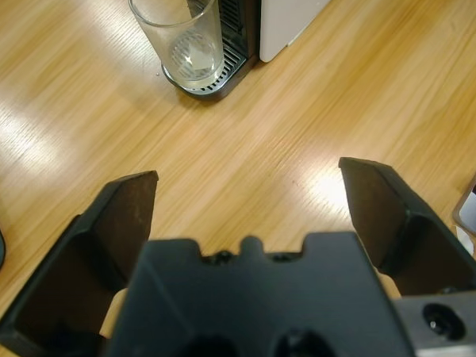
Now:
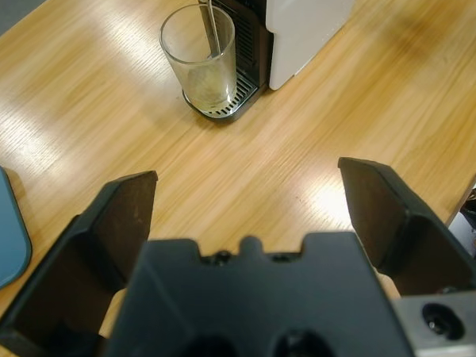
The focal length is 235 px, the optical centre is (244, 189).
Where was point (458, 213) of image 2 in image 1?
[470, 194]
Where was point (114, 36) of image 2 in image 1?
[88, 9]
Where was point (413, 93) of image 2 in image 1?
[420, 62]
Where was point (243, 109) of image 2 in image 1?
[232, 85]
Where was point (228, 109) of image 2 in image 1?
[215, 85]
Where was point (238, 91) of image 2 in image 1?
[225, 64]
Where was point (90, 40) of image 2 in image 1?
[61, 16]
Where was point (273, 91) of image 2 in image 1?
[264, 64]
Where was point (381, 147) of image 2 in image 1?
[385, 123]
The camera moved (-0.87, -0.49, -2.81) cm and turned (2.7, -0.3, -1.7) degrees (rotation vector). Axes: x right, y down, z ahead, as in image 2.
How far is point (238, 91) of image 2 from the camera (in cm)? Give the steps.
Match in image 1: (225, 64)
Lens distortion: small
Corrected for the turn = (225, 64) rotated by (-2.7, 0.3, 1.7) degrees = (230, 77)
Disparity in y = 77 − 91 = -14 px
Pixels from centre = 77 − 189 = -112 px
Depth = (focal length × move down − pixels from centre × move ahead) ÷ disparity = (235 × (-0.49) − (-112) × (-2.81)) ÷ (-14) = (-115.15 − 314.72) ÷ (-14) = -429.87 ÷ (-14) = 30.7 cm
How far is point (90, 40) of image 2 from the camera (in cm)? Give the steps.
Match in image 1: (61, 16)
Lens distortion: too large to triangulate
Depth ≈ 35.9 cm
